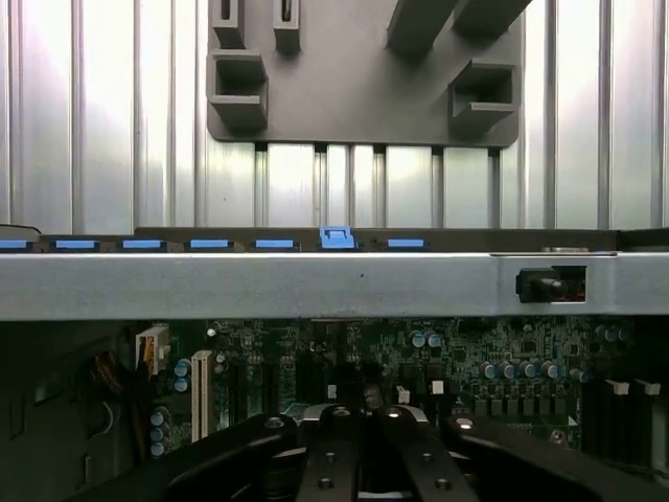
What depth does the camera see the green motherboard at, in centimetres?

25.6

